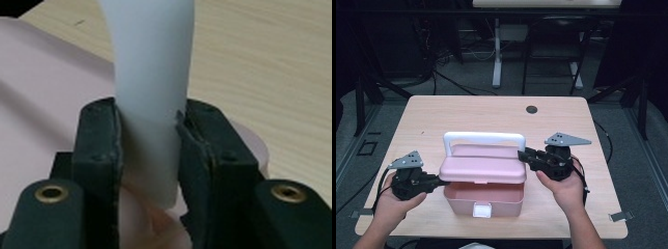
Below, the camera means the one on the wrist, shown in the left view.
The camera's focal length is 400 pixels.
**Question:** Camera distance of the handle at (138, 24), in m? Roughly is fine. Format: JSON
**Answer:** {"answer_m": 0.08}

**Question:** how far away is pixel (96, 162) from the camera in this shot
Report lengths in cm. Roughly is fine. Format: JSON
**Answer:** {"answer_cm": 7}

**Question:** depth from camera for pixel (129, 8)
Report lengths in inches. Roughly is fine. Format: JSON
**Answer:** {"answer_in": 3}

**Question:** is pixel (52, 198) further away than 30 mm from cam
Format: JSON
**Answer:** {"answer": true}

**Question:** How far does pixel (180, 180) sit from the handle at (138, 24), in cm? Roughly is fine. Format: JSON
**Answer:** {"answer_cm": 4}

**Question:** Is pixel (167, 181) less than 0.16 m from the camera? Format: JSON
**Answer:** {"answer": true}

